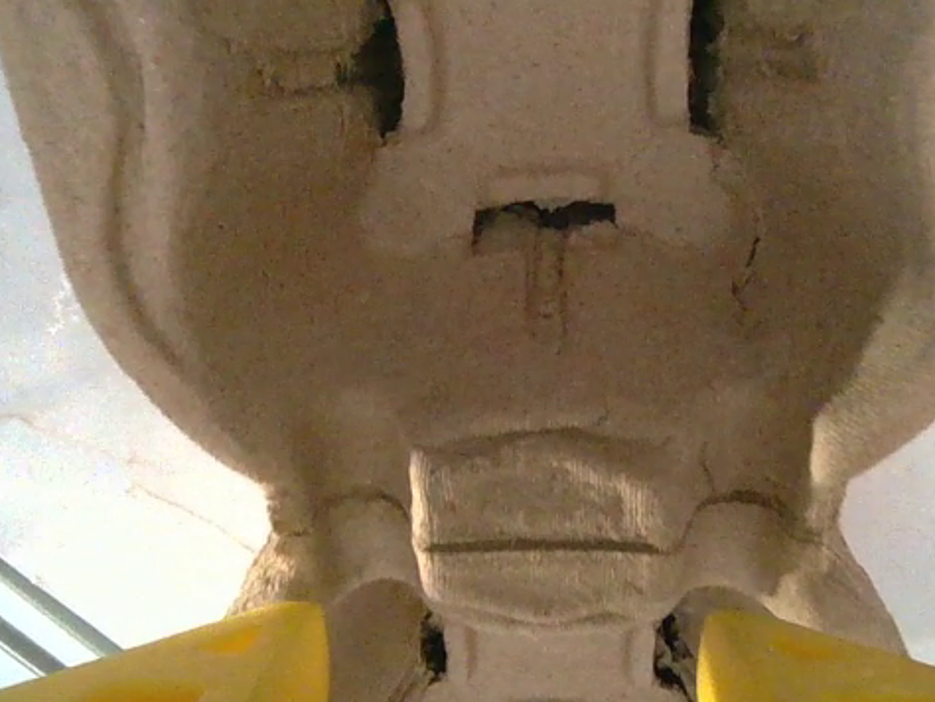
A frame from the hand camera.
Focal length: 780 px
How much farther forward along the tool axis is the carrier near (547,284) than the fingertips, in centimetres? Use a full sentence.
The along-axis distance from the fingertips to the carrier near (547,284) works out to 3.4 centimetres.
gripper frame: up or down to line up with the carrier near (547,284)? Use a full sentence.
For pointing at the carrier near (547,284), the required vertical shift in the end effector's frame is up.
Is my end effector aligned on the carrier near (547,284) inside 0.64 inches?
nope
